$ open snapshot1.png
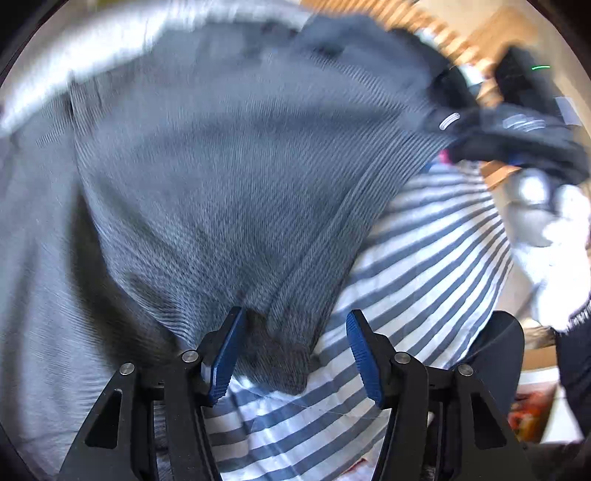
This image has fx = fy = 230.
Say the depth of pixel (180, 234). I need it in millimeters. 125 mm
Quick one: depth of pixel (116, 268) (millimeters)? 114 mm
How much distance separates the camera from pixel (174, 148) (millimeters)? 140 mm
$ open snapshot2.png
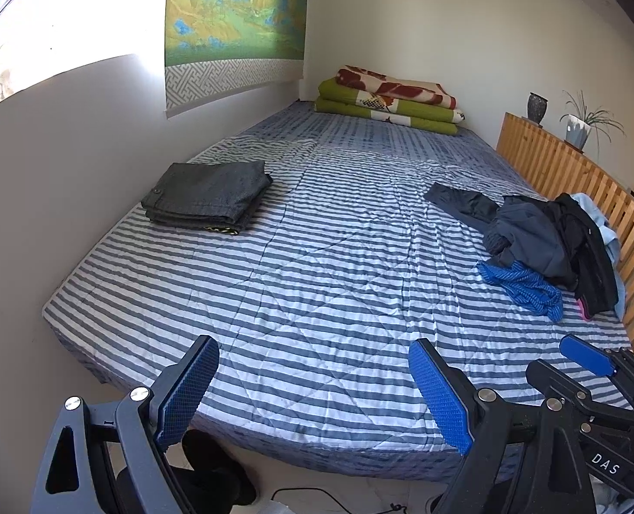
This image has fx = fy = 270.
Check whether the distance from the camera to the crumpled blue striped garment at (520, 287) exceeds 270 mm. yes
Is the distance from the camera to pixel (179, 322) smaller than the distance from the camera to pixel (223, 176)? yes
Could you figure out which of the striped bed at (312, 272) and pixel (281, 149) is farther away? pixel (281, 149)
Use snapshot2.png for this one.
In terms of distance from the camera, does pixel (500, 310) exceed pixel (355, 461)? yes
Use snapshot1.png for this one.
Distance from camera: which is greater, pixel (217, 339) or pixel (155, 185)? pixel (155, 185)
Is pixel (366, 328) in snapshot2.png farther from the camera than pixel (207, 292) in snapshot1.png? yes
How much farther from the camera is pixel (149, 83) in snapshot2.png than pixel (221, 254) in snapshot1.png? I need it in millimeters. 420 mm
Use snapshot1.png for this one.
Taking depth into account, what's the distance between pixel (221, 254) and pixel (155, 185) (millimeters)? 71 mm
